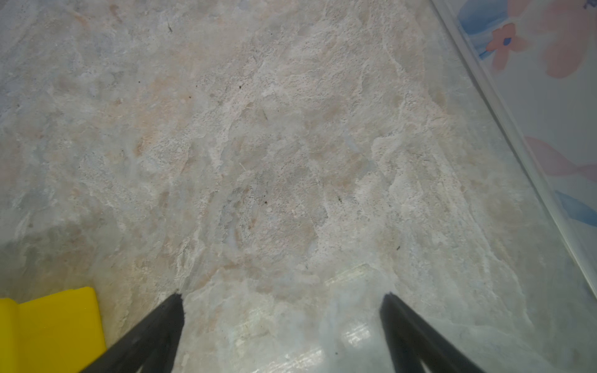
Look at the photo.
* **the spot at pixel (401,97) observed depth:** 23.5 centimeters.
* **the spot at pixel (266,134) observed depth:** 23.4 centimeters.
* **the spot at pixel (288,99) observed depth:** 23.9 centimeters.
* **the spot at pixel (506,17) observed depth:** 24.4 centimeters.
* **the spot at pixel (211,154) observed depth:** 23.2 centimeters.
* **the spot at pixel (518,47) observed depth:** 24.0 centimeters.
